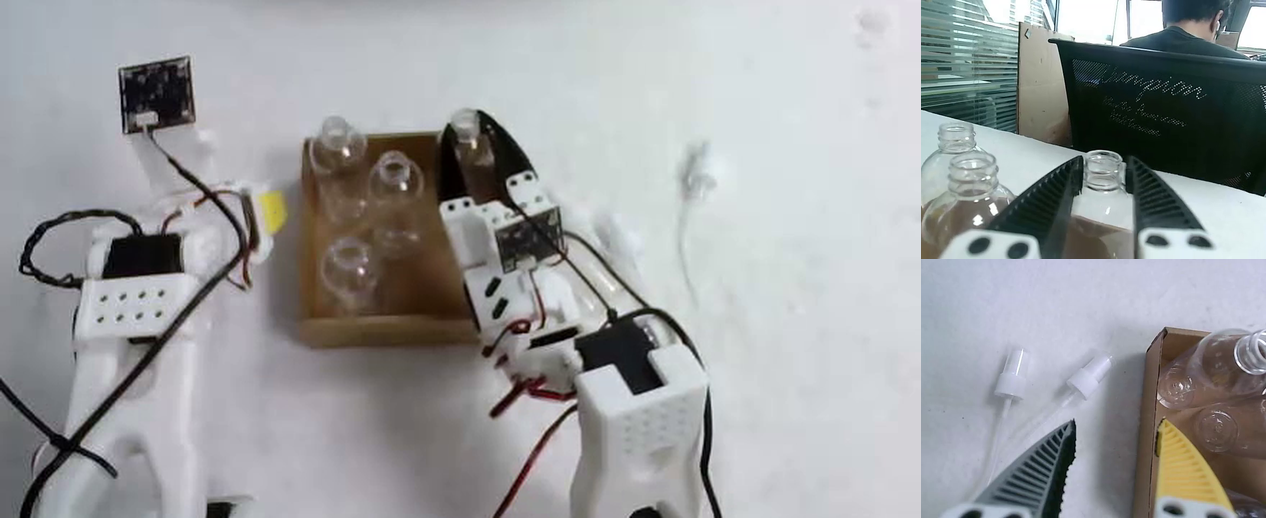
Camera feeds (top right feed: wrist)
Prompt: Is the point at x=1085, y=10 at less than 90 centimetres from the camera?
Response: no

Prompt: Distance from the point at x=1020, y=53 to the point at x=982, y=112?
Response: 32.4 centimetres

Prompt: Compute the depth of the point at x=1018, y=185 in camera coordinates.
Response: 31.7 centimetres

Prompt: Which is nearest the camera out of the point at x=982, y=112 and the point at x=1151, y=108?
Response: the point at x=1151, y=108

Prompt: What's the distance to the point at x=979, y=58 from the camera position?
Response: 97.2 centimetres

